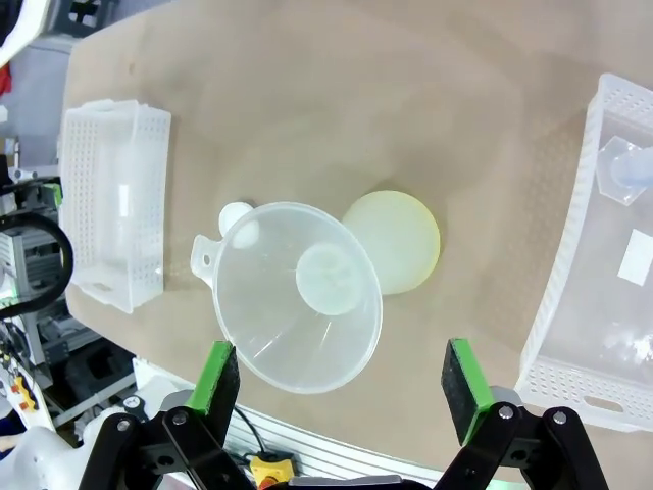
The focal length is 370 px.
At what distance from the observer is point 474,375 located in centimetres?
10.9

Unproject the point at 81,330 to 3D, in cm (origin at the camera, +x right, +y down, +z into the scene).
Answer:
(-127.3, 39.7, 156.5)

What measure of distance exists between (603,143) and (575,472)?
335 mm

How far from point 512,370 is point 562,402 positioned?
84 millimetres

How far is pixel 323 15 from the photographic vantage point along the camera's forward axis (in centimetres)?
35.7

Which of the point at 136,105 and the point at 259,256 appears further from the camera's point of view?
the point at 136,105

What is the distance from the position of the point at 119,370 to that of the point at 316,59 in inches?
89.85

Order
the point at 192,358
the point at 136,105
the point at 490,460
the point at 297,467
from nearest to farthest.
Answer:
the point at 490,460 → the point at 136,105 → the point at 192,358 → the point at 297,467

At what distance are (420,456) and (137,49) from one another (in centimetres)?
73.1

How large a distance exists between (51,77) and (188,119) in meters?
2.875

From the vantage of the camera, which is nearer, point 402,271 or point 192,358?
point 402,271

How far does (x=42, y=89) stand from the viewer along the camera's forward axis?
7.095 feet

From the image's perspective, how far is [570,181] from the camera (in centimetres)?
29.6

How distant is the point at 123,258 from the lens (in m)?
0.558

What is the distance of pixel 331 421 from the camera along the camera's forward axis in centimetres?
45.1

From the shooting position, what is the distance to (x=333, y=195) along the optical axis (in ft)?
1.290

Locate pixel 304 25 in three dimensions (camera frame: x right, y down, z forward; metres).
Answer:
(-0.027, -0.263, 0.368)

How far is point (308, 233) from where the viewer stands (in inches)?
7.98

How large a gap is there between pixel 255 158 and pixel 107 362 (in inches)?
83.78

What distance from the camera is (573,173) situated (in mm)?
293

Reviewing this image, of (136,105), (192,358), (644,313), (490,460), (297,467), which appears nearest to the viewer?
(490,460)

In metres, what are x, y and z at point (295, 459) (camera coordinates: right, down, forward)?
(-0.068, 0.427, 0.675)

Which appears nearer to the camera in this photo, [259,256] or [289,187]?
[259,256]
